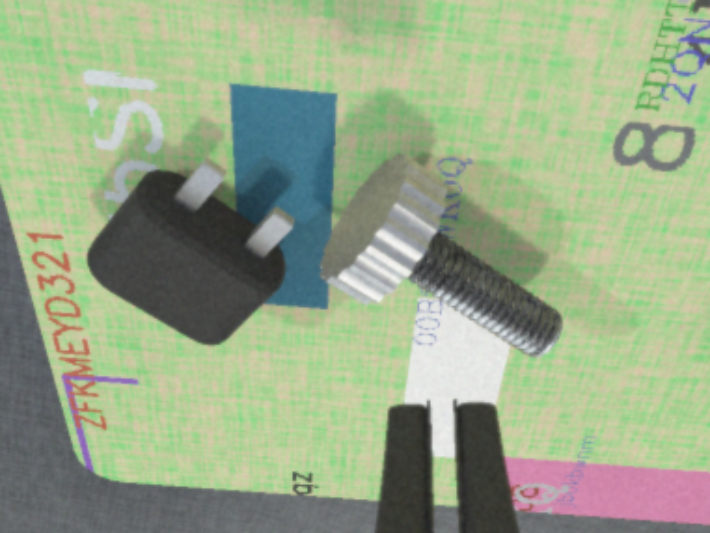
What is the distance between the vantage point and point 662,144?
0.189m

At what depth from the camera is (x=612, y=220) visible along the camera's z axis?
0.204 m

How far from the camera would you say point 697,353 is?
0.761 feet

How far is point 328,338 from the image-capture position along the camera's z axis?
9.41 inches

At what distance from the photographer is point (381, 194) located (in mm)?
183

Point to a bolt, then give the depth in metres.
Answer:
[401, 235], 0.170 metres

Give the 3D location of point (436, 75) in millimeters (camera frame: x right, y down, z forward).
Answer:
(21, -48, 183)

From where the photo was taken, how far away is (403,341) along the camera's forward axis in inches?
9.36

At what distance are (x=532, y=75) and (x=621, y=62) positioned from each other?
0.022m

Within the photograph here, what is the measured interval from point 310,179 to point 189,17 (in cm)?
5.2

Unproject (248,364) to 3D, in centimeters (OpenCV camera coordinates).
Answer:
(-3.6, 3.3, 24.9)

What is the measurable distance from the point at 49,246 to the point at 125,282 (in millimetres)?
42

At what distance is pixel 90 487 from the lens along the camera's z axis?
0.296m

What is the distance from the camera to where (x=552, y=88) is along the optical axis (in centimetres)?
18.2

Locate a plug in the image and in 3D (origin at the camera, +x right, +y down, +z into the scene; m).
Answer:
(191, 254), at (-0.042, -0.003, 0.190)
